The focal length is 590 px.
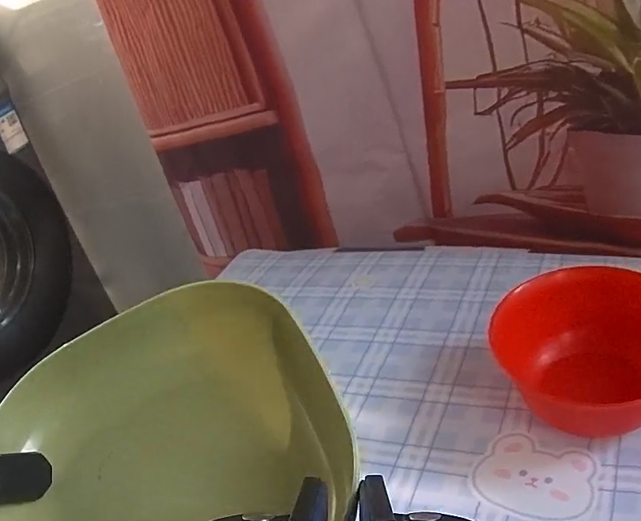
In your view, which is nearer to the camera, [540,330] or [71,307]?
[540,330]

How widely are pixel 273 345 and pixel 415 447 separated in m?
0.154

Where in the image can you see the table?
[432, 398]

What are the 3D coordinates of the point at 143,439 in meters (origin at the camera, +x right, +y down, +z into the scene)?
(-0.066, 0.064, 0.204)

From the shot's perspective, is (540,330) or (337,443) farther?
(540,330)

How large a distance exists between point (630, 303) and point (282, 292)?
285 mm

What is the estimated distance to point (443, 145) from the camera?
1.796 ft

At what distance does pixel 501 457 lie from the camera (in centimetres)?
29.3

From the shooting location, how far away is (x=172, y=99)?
61.7cm

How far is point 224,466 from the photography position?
0.620 feet

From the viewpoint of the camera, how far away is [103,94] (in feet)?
3.735

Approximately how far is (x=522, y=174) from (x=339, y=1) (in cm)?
23.0

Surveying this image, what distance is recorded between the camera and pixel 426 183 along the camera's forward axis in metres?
0.579

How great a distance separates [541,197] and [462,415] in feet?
0.936

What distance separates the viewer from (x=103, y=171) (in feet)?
4.119

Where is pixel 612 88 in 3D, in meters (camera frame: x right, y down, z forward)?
(0.242, -0.154, 0.444)

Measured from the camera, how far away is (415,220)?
60.5 cm

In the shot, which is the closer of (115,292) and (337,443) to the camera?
(337,443)
